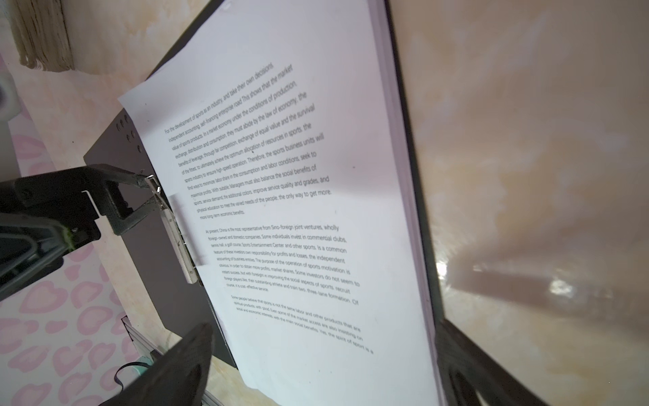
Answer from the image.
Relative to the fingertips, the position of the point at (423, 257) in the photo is higher.
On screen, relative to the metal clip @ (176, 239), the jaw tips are lower.
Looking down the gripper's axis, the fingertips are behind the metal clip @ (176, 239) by 5.4 in.
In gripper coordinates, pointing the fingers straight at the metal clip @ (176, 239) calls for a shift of 5.9 in left and 2.0 in down.
